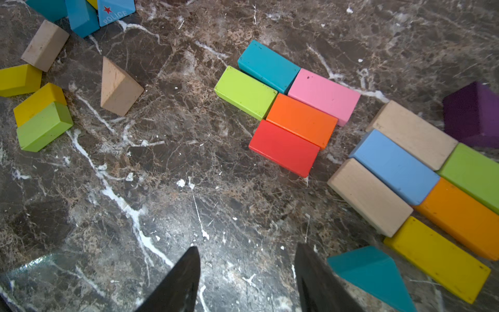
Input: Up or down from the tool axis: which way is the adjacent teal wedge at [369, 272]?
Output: down
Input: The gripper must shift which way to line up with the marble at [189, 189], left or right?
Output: left
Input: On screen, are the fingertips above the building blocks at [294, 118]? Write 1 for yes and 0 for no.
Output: 0
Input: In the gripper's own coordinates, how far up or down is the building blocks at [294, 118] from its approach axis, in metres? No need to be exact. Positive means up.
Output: 0.04
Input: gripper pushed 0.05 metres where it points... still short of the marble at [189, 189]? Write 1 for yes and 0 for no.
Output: 1
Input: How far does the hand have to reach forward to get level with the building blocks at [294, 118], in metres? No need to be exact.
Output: 0.10
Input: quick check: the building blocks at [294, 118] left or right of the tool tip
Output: right
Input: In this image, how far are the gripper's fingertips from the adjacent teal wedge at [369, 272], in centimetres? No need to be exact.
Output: 10
